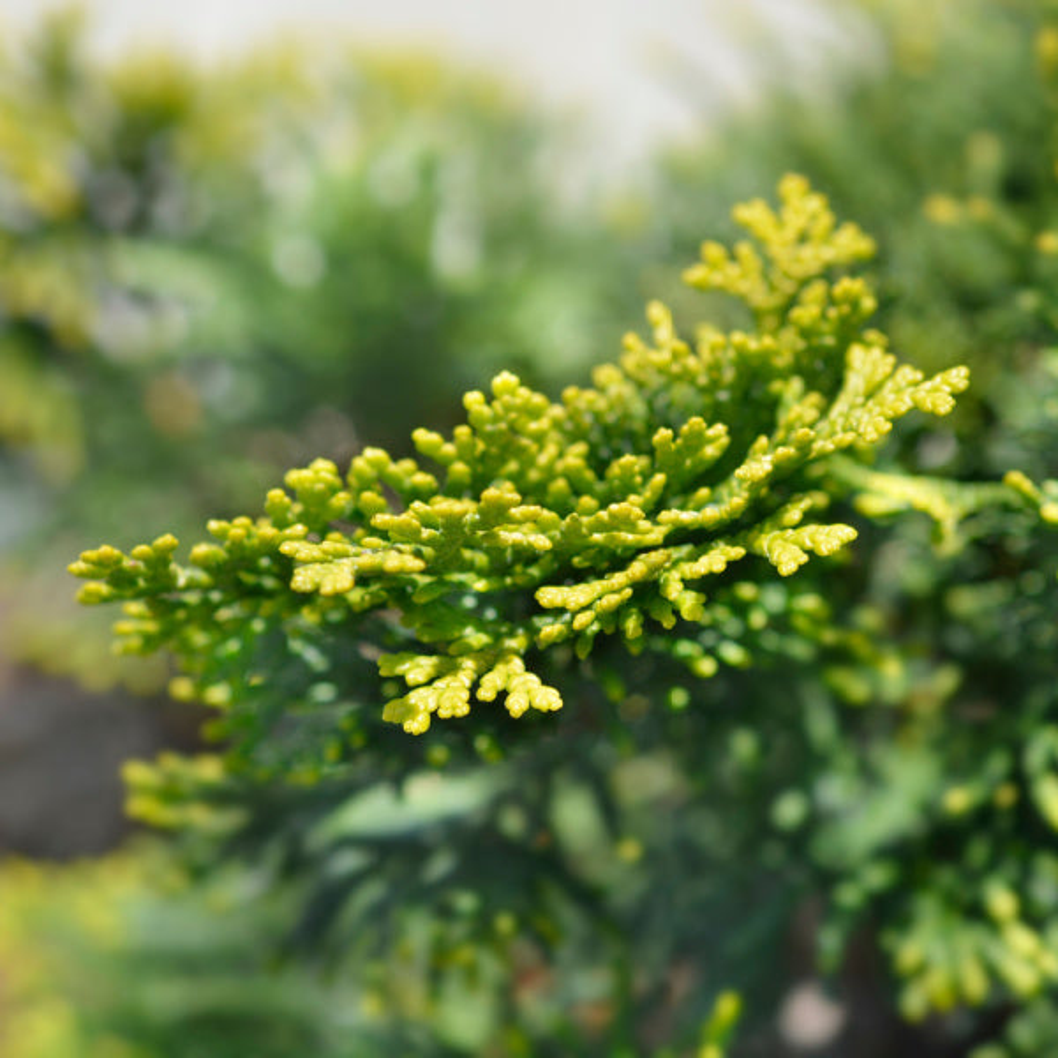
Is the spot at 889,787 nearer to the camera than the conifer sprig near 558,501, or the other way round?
The conifer sprig near 558,501.

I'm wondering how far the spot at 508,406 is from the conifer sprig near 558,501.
1.1 centimeters.

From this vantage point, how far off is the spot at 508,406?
14.6 centimeters.

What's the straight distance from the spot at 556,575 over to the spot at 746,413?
2.6 centimeters.

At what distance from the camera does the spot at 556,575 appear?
14.8 centimeters.

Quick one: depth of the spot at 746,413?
15.5 centimeters.

